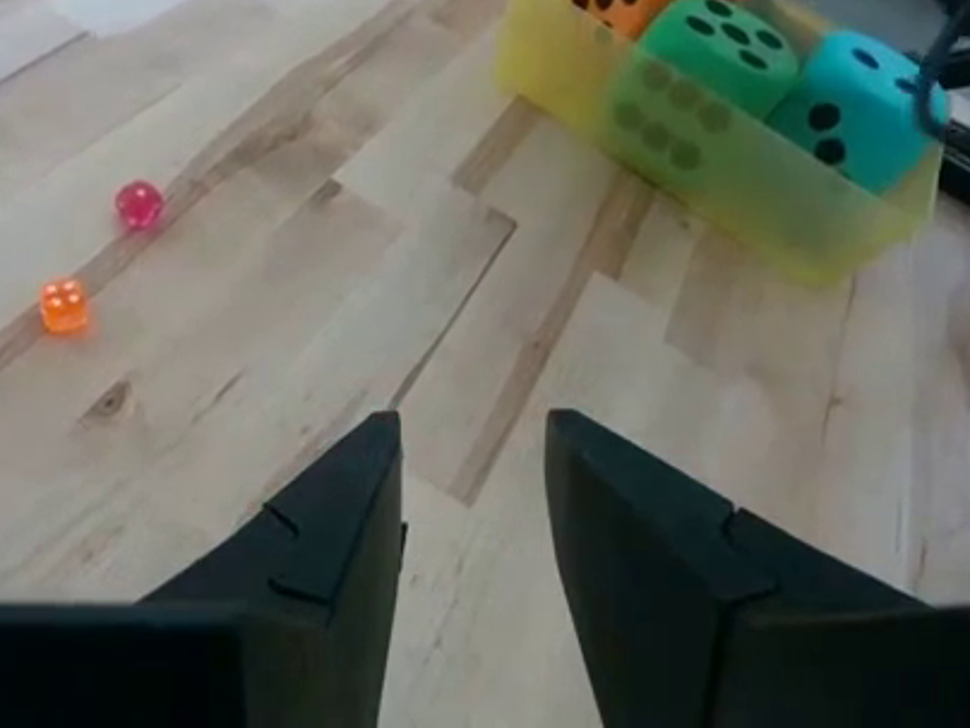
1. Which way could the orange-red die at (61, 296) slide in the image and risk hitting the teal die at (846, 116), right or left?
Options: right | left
right
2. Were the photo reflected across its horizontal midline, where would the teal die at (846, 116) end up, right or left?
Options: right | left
right
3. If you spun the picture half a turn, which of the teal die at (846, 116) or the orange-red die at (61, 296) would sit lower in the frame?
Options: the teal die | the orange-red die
the teal die
